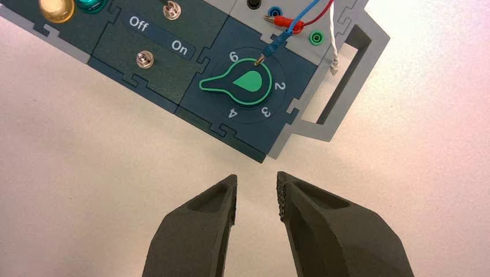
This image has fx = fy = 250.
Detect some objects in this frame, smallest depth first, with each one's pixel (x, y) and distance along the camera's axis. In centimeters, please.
1. white cable: [334, 66], 23.5 cm
2. gray electronic task board: [194, 60], 23.8 cm

